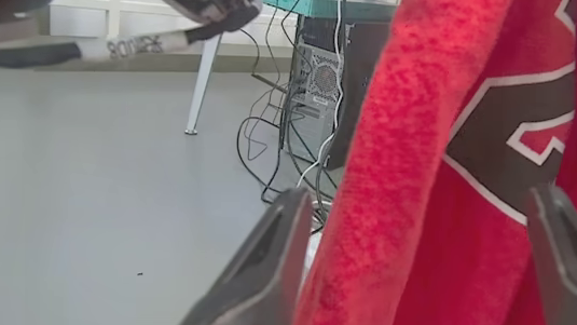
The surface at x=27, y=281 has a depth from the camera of 92.9 centimetres.
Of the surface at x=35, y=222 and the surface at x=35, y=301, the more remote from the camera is the surface at x=35, y=222.
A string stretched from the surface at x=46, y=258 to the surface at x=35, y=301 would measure 10.1 centimetres.
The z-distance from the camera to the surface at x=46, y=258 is 98.7 centimetres.
